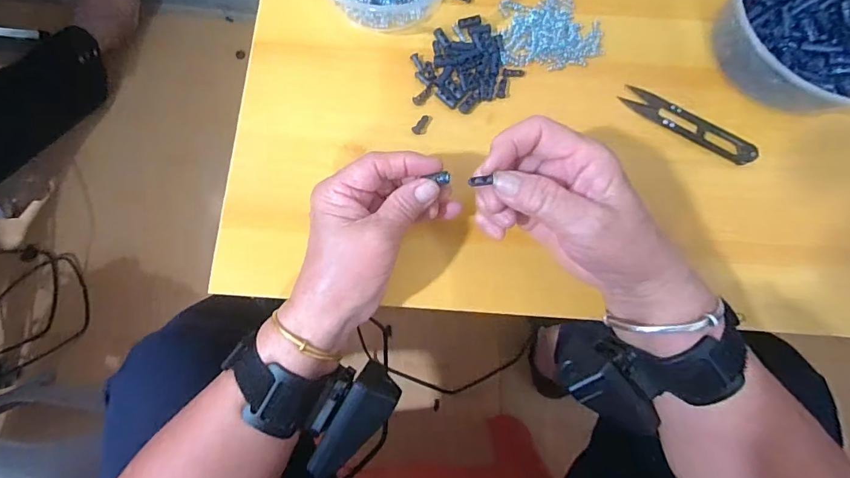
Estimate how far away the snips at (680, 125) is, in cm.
32.4
